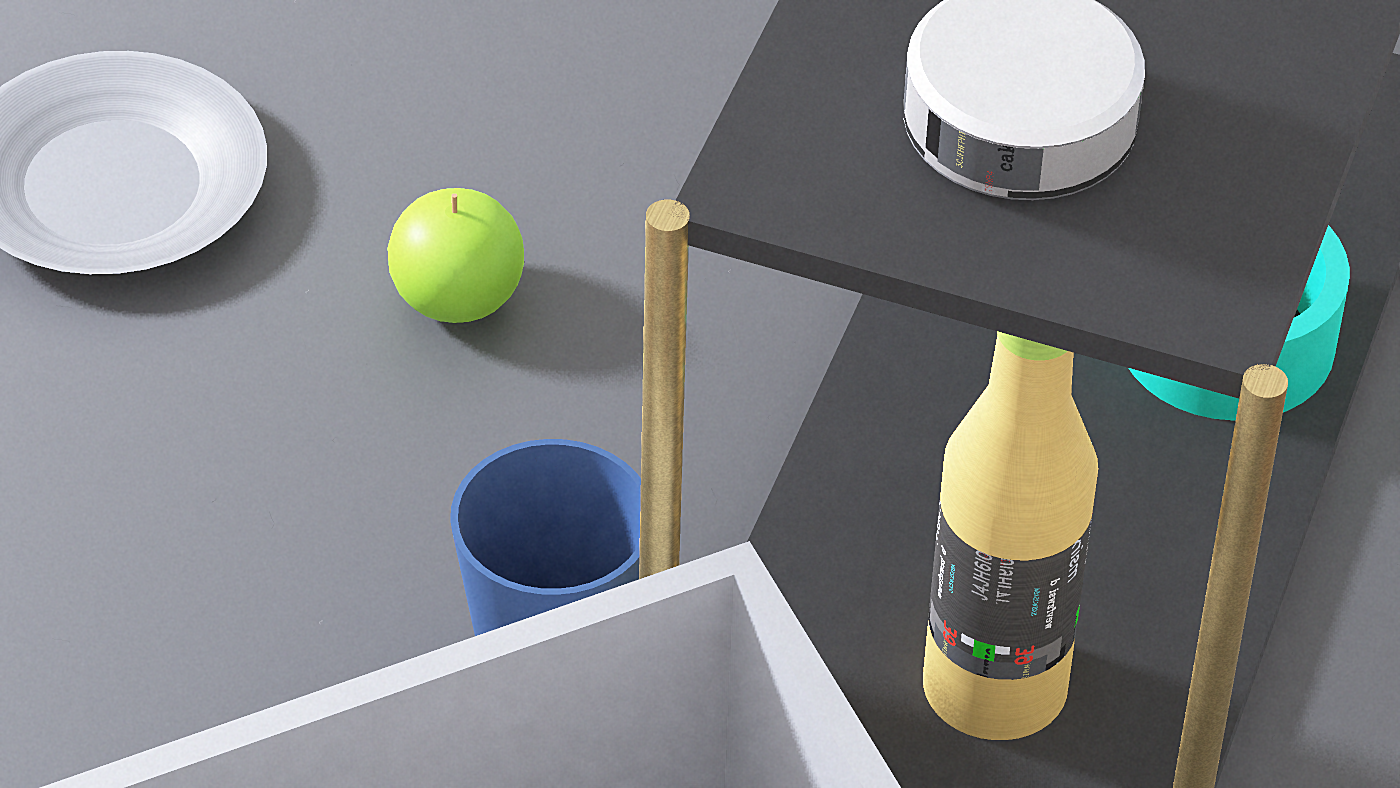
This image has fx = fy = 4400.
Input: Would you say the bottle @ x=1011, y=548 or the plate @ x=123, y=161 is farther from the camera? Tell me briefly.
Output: Of the two, the bottle @ x=1011, y=548 and the plate @ x=123, y=161, the farther is the plate.
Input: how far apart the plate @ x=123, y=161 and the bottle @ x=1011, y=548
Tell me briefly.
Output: Straight-line distance, the plate @ x=123, y=161 to the bottle @ x=1011, y=548: 0.52 metres.
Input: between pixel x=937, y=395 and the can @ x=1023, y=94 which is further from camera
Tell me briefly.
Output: Between pixel x=937, y=395 and the can @ x=1023, y=94, the more distant from the lens is pixel x=937, y=395.
